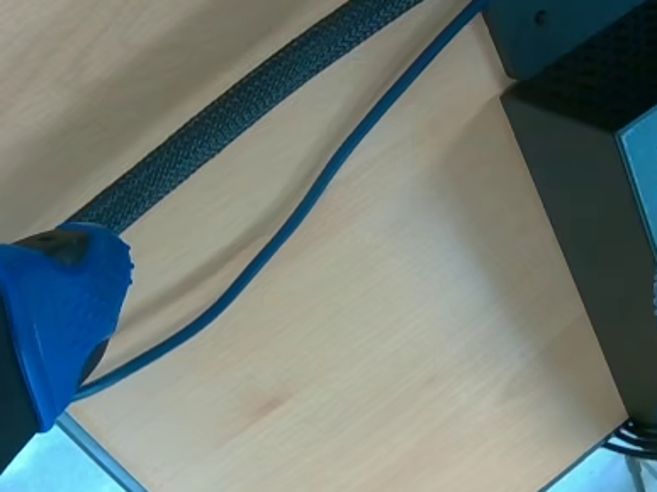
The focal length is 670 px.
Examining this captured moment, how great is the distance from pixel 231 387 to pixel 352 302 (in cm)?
6.7

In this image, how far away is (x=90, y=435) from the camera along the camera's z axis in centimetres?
29.2

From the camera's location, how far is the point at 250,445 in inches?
12.56

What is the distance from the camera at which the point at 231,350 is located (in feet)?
0.976

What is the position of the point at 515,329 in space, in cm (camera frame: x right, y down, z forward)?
(9.6, 4.3, 34.3)

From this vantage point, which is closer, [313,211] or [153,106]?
[153,106]

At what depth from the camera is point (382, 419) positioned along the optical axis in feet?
1.110

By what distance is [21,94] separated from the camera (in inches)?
9.23

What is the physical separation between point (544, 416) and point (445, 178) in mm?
161

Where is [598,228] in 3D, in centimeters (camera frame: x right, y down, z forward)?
(11.2, -0.8, 27.7)

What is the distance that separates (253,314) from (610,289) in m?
0.161

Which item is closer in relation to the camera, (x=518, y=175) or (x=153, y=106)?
(x=153, y=106)

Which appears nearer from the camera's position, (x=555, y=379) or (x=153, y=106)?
(x=153, y=106)

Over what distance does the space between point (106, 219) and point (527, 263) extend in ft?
0.662

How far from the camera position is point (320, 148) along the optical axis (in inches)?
10.84

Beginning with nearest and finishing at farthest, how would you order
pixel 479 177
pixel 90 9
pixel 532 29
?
1. pixel 90 9
2. pixel 532 29
3. pixel 479 177

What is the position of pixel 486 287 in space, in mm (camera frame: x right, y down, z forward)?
(77, 20, 328)

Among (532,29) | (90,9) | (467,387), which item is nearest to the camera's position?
(90,9)

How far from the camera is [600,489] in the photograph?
1568 millimetres

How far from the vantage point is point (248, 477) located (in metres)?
0.326

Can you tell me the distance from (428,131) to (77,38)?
0.145 meters

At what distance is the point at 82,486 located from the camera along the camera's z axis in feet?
3.737

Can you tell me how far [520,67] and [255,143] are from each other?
0.118 m
